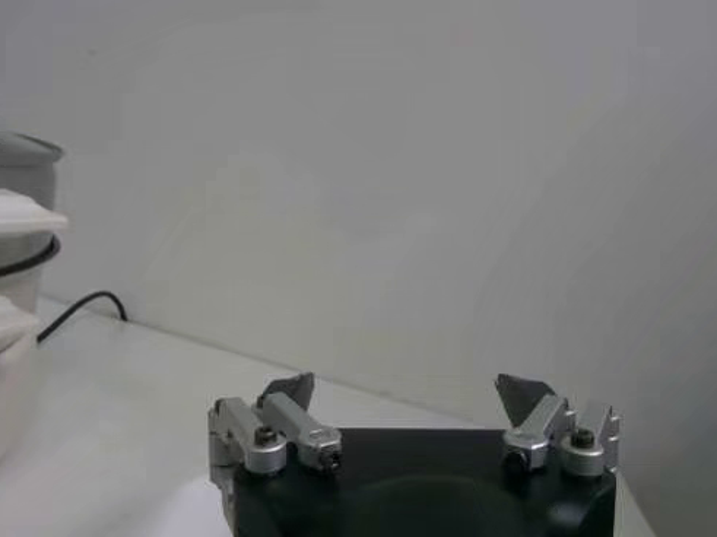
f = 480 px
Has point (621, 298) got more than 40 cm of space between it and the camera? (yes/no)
yes
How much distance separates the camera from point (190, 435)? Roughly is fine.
Point (190, 435) appears at a camera distance of 43 cm.
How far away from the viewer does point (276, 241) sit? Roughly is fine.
The camera sees point (276, 241) at a depth of 57 cm.
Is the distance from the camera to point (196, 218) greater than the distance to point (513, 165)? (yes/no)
yes
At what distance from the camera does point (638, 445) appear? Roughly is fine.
The camera is separated from point (638, 445) by 51 cm.
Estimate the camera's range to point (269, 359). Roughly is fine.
The estimated depth of point (269, 359) from the camera is 60 cm.
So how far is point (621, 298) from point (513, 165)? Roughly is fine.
The segment joining point (621, 298) and point (513, 165) has a length of 18 cm.
